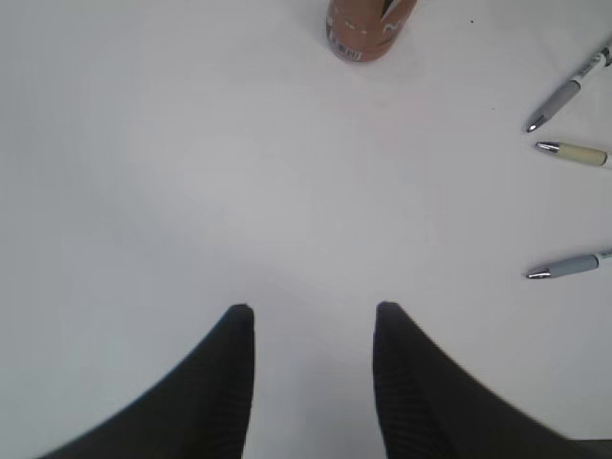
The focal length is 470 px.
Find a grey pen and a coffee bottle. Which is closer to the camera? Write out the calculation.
Grey pen: pixel (564, 95), depth ≈ 38.2 cm
Coffee bottle: pixel (364, 28), depth ≈ 32.3 cm
Comparison: 32.3 < 38.2
Answer: coffee bottle
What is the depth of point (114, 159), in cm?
36.5
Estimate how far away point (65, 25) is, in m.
0.371
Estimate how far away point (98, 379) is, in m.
0.352
